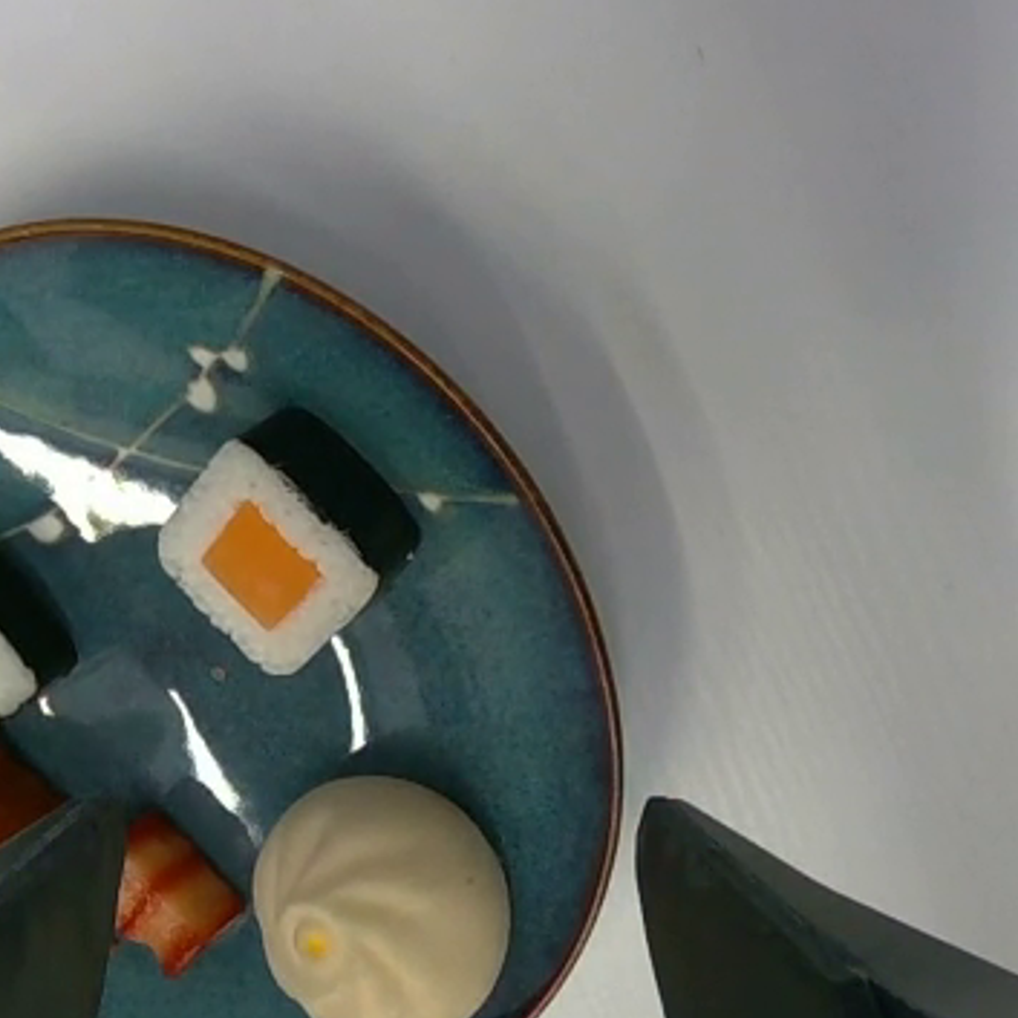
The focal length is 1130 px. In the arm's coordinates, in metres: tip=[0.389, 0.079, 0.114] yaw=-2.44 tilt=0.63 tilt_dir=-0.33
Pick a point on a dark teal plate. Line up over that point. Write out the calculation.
Dark teal plate: at (131, 344)
Where the gripper would land: (524, 646)
Error right in the image ≈ -0.083 m
Error up in the image ≈ 0.055 m
Image right, in the arm's axes = (cos(yaw), sin(yaw)) = (cos(-2.44), sin(-2.44)) = (-0.764, -0.645)
Image up, in the arm's axes = (-sin(yaw), cos(yaw)) = (0.645, -0.764)
Move = error right × image right + error up × image up = -0.083 × (-0.764, -0.645) + 0.055 × (0.645, -0.764) = (0.099, 0.012) m
Goal = tip + move = (0.389, 0.079) + (0.099, 0.012) = (0.488, 0.091) m
Length of the move = √(0.099² + 0.012²) = 0.100 m
Already lined up (within 0.02 m)? 0.100 ≥ 0.02, so no
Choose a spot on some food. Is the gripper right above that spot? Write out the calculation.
Food: at (382, 886)
Where the gripper would land: (524, 646)
Error right in the image ≈ -0.023 m
Error up in the image ≈ -0.047 m
Image right, in the arm's axes = (cos(yaw), sin(yaw)) = (cos(-2.44), sin(-2.44)) = (-0.764, -0.645)
Image up, in the arm's axes = (-sin(yaw), cos(yaw)) = (0.645, -0.764)
Move = error right × image right + error up × image up = -0.023 × (-0.764, -0.645) + (-0.047) × (0.645, -0.764) = (-0.013, 0.051) m
Goal = tip + move = (0.389, 0.079) + (-0.013, 0.051) = (0.376, 0.130) m
Length of the move = √((-0.013)² + 0.051²) = 0.053 m
Lined up (within 0.02 m)? 0.053 ≥ 0.02, so no
